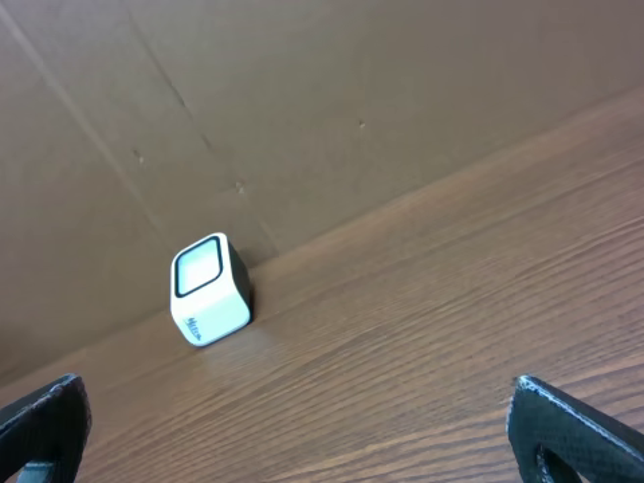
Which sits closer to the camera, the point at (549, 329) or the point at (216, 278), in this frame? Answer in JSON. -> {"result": "point at (549, 329)"}
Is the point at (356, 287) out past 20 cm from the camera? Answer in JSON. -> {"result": true}
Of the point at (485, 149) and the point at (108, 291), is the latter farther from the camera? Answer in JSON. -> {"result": true}
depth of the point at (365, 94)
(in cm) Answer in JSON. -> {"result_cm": 56.1}
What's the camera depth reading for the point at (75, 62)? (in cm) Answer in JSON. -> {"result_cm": 55.0}
